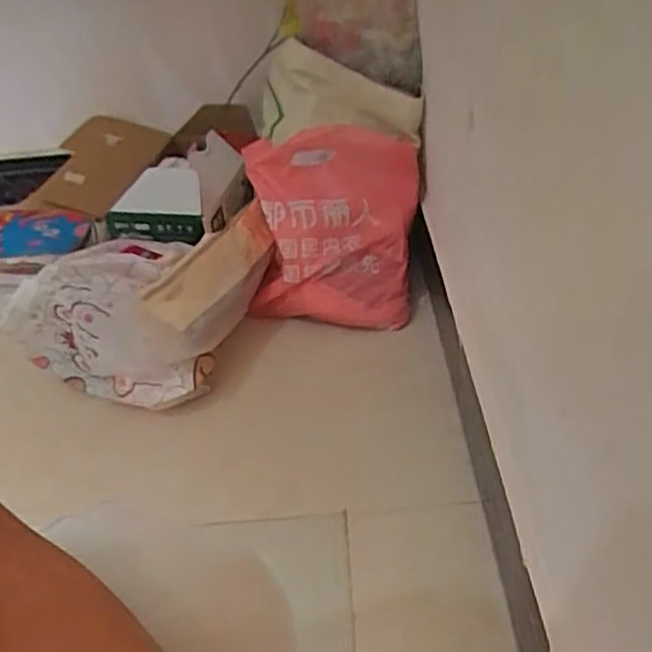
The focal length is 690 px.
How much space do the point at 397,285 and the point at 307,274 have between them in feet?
0.467

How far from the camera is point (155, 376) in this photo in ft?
2.854

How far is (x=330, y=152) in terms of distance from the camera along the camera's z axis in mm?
1007

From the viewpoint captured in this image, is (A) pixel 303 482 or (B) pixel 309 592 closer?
(B) pixel 309 592

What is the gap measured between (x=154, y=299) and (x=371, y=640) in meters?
0.472

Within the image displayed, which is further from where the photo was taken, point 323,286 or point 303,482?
point 323,286

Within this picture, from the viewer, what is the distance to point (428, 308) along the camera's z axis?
3.454 feet

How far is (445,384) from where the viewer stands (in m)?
0.962

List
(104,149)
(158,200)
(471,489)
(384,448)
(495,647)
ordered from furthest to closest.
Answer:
(104,149) > (158,200) > (384,448) > (471,489) > (495,647)

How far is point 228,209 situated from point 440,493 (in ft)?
1.931

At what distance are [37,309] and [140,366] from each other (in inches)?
5.66

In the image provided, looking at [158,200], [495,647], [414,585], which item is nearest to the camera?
[495,647]

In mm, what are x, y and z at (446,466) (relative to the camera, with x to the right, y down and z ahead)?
(146, 170, 831)

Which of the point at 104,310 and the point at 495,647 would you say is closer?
the point at 495,647

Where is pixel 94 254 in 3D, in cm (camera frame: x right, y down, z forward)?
(-30.9, -9.5, 91.3)

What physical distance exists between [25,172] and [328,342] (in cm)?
63.3

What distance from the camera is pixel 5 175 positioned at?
1.222 m

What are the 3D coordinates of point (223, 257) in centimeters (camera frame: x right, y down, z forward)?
(-14.1, -9.5, 94.5)

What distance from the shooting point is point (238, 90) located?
1234 mm

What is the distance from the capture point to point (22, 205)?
1241 mm

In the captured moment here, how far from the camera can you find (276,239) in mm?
960

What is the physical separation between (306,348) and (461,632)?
48.7 cm

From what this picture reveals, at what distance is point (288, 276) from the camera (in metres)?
0.999
